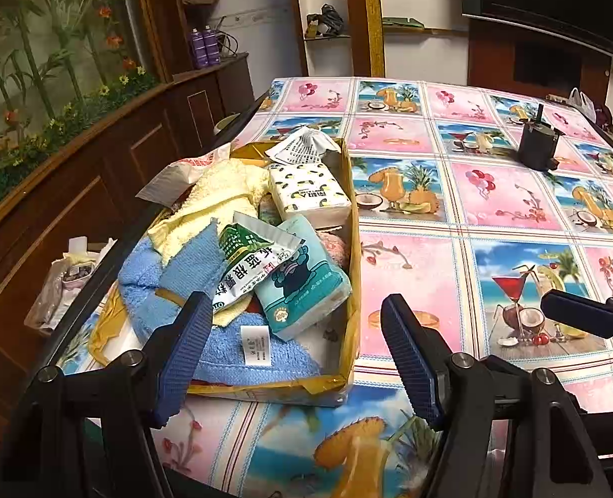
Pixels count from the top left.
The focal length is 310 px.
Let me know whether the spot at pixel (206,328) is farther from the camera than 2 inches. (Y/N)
Y
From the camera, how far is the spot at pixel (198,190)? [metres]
0.236 metres
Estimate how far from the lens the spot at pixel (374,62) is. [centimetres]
135.9 centimetres
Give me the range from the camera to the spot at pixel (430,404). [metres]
0.068 metres
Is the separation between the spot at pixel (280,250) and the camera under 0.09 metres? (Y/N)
N
